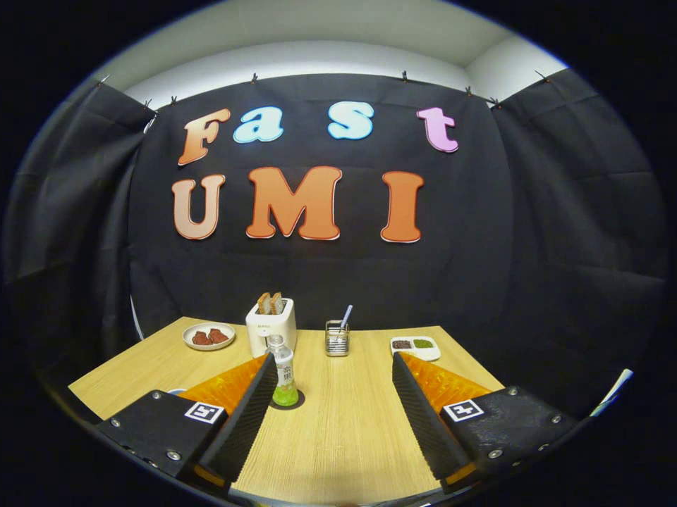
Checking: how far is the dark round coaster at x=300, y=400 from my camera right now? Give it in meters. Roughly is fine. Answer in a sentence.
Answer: The estimated depth of the dark round coaster at x=300, y=400 from the camera is 0.42 meters.
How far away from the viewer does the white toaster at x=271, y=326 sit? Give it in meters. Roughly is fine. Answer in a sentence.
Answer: From the look of it, the white toaster at x=271, y=326 is 0.56 meters from the camera.
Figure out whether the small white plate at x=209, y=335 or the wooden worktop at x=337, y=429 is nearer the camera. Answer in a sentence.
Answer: For the wooden worktop at x=337, y=429 versus the small white plate at x=209, y=335, closer to the camera is the wooden worktop.
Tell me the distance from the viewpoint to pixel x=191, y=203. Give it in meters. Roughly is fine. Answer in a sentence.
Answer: The camera's distance to pixel x=191, y=203 comes out to 0.84 meters.
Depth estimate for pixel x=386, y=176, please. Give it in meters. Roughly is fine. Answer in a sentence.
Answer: In camera coordinates, pixel x=386, y=176 has a depth of 0.79 meters.
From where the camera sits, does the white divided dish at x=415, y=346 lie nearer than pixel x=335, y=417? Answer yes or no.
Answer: no
